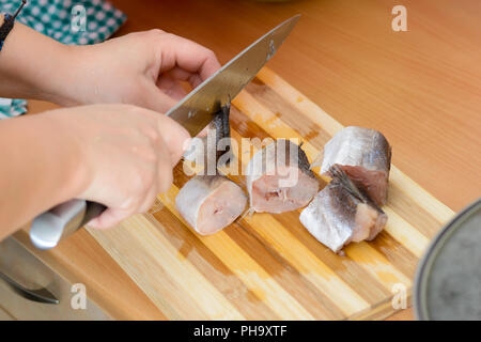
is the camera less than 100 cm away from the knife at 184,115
Yep

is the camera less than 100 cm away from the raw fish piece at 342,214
Yep

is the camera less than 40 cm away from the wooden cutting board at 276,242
Nope

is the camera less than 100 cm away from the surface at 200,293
Yep

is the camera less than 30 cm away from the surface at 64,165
Nope

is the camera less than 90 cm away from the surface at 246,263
Yep

